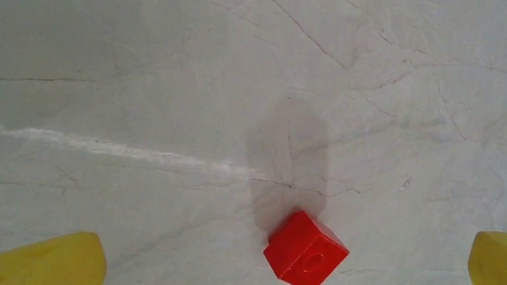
the white scuff target offset from fingertips: 2.9 in left, 0.1 in up and 2.0 in forward.
Own-frame vertical fingertip shift toward the red lego: Down.
camera-to-red lego distance: 7.2 in.
